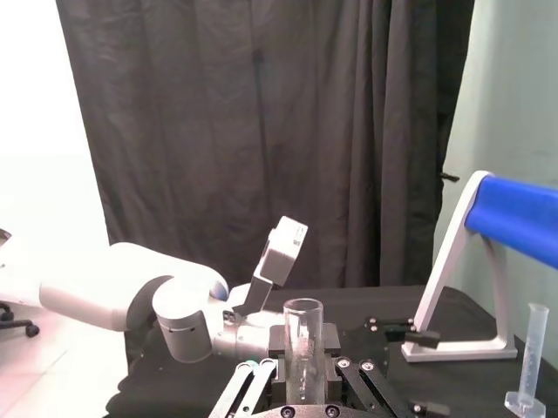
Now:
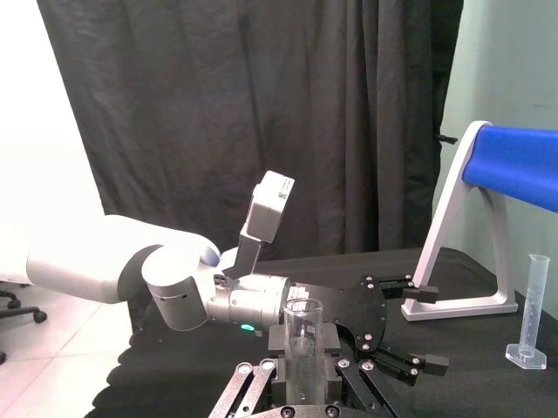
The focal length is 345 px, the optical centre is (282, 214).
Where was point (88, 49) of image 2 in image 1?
[107, 73]
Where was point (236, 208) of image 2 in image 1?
[239, 233]
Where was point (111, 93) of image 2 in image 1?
[125, 115]
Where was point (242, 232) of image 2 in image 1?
[255, 274]
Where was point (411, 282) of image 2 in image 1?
[414, 326]
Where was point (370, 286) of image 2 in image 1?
[374, 328]
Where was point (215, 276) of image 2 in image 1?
[225, 312]
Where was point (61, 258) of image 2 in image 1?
[74, 284]
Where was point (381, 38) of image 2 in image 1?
[389, 81]
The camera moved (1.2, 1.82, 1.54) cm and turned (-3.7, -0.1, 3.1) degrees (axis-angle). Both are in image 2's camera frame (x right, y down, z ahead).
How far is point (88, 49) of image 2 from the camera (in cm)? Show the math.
Same point in image 1: (107, 73)
Lens distortion: small
Corrected for the turn = (107, 73) rotated by (3.7, 0.1, -3.1) degrees = (95, 56)
Shift in x = 95 - 88 = 7 px, too small to triangulate
Estimated depth ≈ 112.8 cm
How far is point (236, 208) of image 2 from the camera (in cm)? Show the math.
Same point in image 1: (239, 233)
Lens distortion: small
Corrected for the turn = (239, 233) rotated by (3.7, 0.1, -3.1) degrees = (240, 213)
Shift in y = 213 - 208 = 5 px, too small to triangulate
Estimated depth ≈ 122.7 cm
